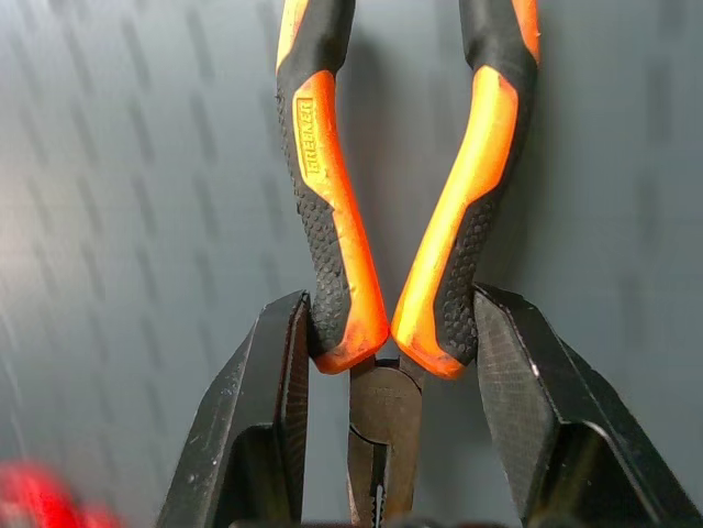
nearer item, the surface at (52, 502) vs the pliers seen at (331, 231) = the pliers seen at (331, 231)
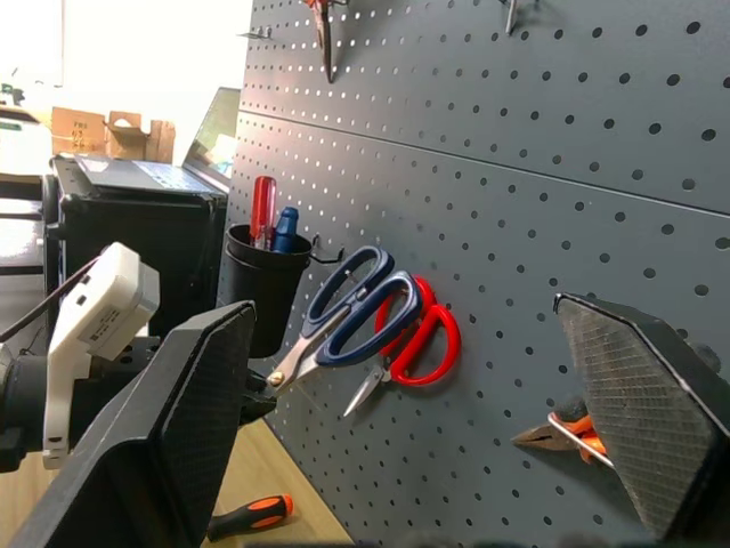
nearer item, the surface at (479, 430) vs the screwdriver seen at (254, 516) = the surface at (479, 430)
